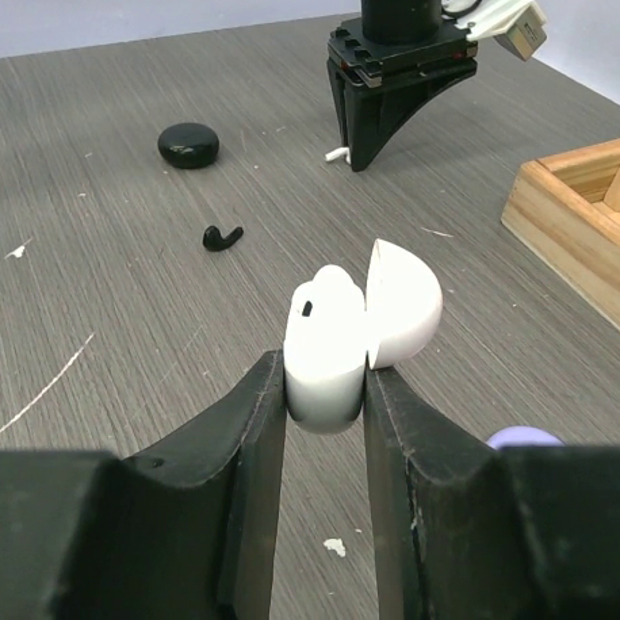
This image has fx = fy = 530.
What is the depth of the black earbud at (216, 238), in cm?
37.9
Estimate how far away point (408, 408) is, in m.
0.101
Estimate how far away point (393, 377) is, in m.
0.123
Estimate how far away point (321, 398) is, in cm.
12.5
